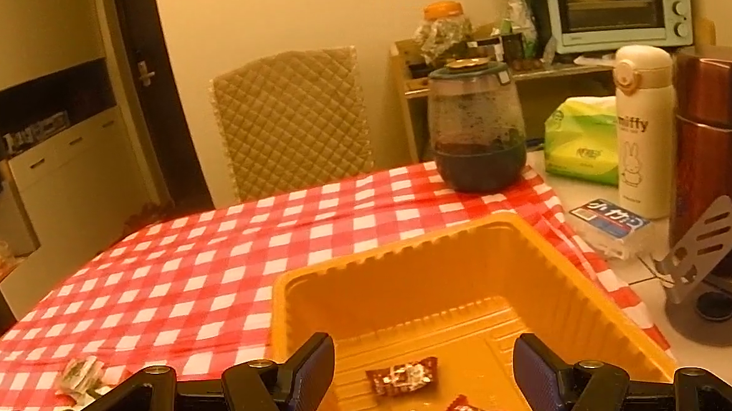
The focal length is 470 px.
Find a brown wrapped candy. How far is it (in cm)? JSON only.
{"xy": [404, 377], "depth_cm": 31.8}
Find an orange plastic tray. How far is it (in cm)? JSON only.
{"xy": [550, 255], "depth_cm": 33.6}
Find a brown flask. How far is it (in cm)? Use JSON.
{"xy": [731, 155], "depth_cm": 31.9}
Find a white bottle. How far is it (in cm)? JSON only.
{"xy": [643, 131], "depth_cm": 43.4}
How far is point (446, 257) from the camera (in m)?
0.393
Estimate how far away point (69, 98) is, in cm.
227.4
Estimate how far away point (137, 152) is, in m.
2.841
